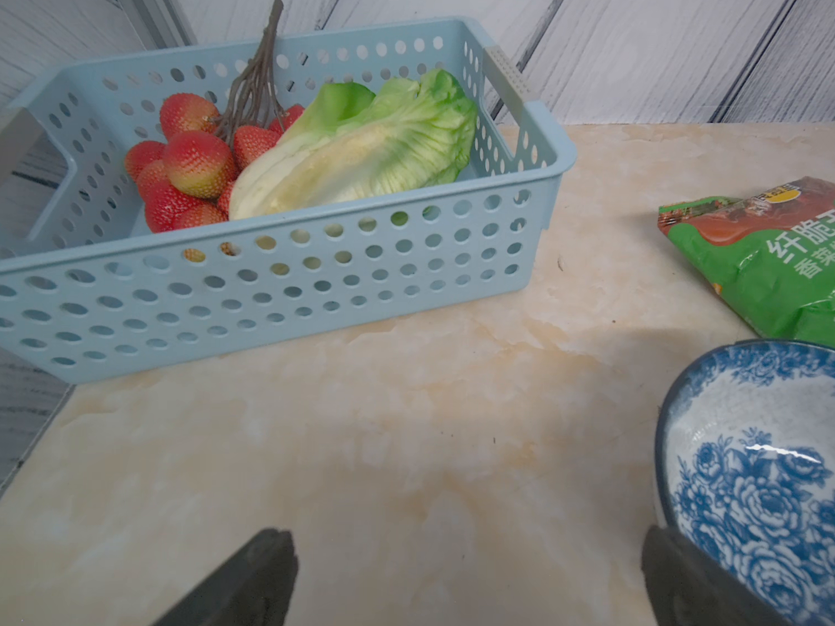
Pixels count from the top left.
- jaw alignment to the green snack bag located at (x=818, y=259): 185mm right, then 29mm up
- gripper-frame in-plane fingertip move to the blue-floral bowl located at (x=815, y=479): 152mm right, then 38mm down
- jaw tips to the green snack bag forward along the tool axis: 118mm
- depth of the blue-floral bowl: 155mm
